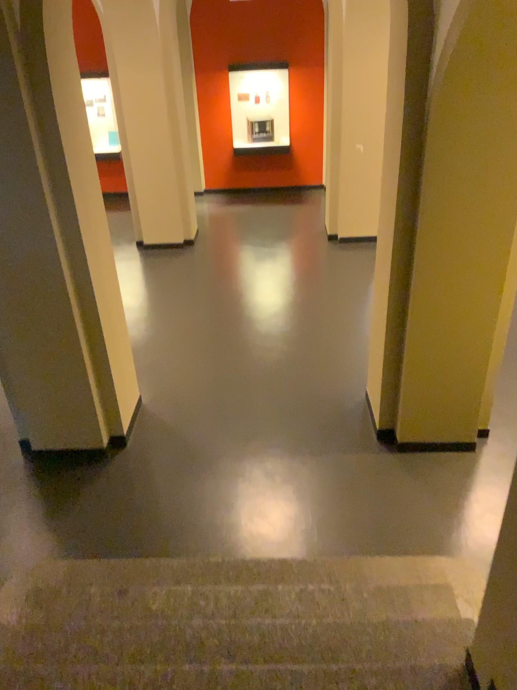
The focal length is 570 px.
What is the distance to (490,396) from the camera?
156 inches

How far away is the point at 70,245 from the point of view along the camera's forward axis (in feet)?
11.6

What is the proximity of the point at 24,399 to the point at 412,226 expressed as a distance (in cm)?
285

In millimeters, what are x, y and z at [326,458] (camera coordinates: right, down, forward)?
(500, 881, 4199)

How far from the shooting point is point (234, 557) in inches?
134

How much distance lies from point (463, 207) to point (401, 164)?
43 centimetres

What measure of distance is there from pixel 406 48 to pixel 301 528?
283 cm

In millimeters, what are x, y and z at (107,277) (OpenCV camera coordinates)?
(-1055, -422, 4055)

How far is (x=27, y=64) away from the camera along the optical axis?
3.03 metres

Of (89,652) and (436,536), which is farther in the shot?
(436,536)

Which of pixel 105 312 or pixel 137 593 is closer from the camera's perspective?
pixel 137 593

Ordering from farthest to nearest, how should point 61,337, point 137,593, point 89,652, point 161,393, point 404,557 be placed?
point 161,393, point 61,337, point 404,557, point 137,593, point 89,652

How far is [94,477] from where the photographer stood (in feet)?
13.6

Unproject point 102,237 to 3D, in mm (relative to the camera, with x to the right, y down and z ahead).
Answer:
(-1061, -686, 3934)

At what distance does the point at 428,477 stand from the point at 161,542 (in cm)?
185

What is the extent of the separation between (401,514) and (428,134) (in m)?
2.30

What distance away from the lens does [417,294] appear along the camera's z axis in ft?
11.5

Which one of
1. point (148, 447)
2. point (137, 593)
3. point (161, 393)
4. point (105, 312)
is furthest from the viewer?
point (161, 393)

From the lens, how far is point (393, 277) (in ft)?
12.1

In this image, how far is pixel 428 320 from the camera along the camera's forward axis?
11.8ft

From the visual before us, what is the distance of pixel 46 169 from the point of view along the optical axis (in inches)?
129

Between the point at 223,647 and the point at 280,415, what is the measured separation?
91.0 inches

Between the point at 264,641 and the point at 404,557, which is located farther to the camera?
the point at 404,557
